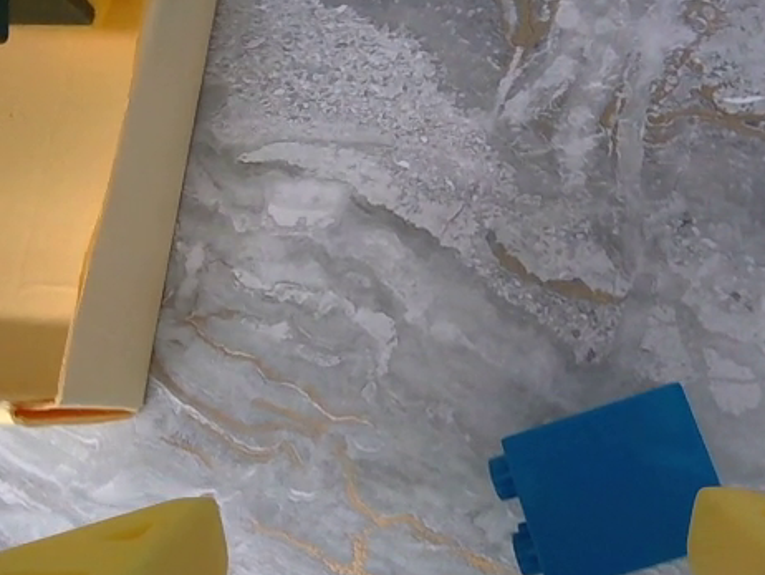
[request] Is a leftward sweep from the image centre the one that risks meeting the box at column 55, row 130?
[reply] Yes.
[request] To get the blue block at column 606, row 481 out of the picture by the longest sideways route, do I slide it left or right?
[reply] Left.
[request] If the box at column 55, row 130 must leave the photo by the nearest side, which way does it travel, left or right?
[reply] Left.
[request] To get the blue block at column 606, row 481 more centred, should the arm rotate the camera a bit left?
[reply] No.
